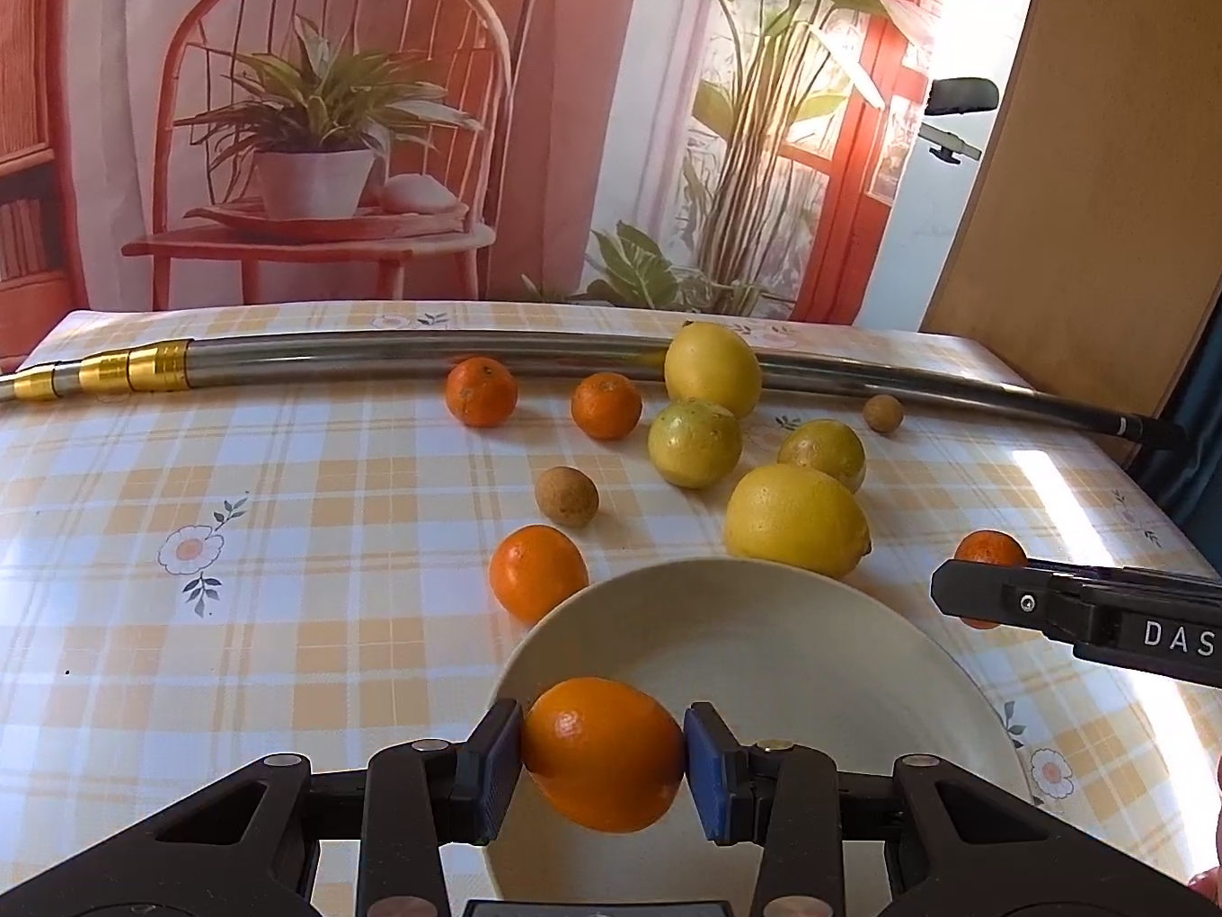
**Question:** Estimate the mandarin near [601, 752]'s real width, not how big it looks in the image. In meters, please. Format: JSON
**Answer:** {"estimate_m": 0.035}

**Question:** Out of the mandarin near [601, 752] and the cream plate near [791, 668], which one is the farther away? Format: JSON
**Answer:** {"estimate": "cream plate"}

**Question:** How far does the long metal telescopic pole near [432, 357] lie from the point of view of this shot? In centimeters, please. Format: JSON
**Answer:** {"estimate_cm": 36.3}

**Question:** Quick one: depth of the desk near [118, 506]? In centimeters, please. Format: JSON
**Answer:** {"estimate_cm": 26.2}

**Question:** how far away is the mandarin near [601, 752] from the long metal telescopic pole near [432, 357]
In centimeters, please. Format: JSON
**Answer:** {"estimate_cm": 29.4}

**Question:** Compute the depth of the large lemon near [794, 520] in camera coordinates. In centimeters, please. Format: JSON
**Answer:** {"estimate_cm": 26.6}

